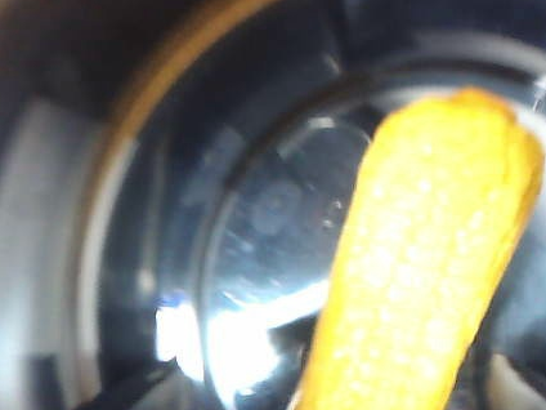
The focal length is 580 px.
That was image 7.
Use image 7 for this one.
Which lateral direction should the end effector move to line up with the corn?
right
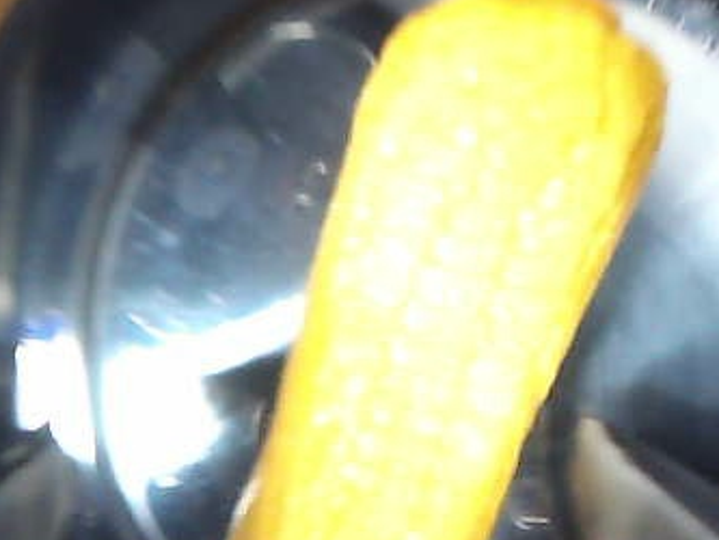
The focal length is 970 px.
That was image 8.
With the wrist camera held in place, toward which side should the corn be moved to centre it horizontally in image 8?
left
